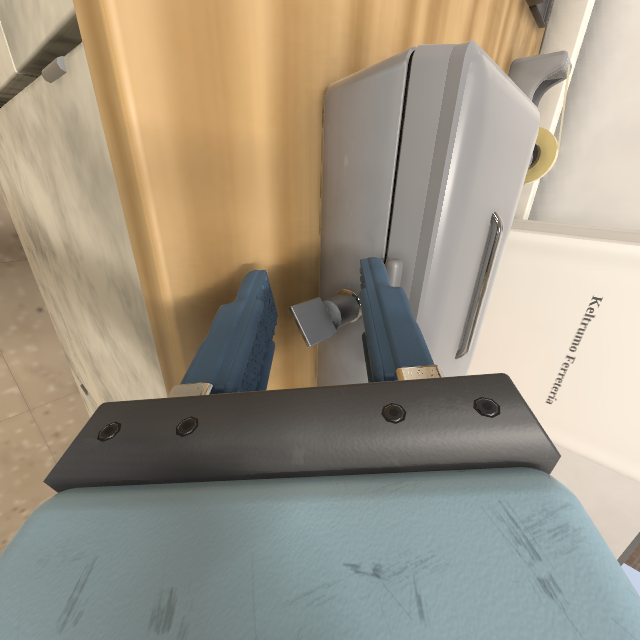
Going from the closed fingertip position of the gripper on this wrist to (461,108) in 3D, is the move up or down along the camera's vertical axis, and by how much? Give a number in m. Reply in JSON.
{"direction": "up", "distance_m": 0.072}

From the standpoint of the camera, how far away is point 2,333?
745 millimetres

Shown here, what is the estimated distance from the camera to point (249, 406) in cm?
6.6

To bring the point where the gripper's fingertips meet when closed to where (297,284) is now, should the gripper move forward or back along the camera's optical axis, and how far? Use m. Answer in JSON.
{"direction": "forward", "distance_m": 0.045}

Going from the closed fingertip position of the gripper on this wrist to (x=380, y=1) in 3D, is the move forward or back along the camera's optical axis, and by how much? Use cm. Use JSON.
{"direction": "forward", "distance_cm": 2.5}

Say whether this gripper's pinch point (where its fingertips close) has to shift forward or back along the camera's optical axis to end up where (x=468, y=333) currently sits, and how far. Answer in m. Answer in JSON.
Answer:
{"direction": "forward", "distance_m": 0.074}

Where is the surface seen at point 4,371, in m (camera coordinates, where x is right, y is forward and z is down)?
(-0.801, 0.769, 0.131)

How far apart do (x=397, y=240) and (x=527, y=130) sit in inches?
5.19

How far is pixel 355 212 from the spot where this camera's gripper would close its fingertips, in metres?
0.05

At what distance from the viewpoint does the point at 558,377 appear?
1.226 feet

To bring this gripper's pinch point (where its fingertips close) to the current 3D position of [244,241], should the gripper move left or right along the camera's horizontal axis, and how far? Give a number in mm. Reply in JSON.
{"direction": "left", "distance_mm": 37}

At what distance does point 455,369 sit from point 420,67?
0.684ft

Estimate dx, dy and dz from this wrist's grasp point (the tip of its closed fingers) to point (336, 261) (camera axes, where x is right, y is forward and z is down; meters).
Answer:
(0.012, 0.039, -0.021)

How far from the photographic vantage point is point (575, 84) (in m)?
0.45

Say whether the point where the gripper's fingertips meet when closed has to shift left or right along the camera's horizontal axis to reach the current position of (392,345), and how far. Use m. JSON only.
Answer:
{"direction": "right", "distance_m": 0.023}

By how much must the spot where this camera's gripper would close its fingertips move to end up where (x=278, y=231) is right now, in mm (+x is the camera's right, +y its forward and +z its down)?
(-22, 19, -35)

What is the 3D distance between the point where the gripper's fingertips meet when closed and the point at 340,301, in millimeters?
27

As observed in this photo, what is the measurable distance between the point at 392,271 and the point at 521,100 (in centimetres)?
12.8

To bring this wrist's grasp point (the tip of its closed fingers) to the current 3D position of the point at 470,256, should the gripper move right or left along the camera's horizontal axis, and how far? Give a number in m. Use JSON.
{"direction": "right", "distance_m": 0.094}

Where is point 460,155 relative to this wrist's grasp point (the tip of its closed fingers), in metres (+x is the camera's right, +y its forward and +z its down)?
(0.064, -0.020, -0.057)
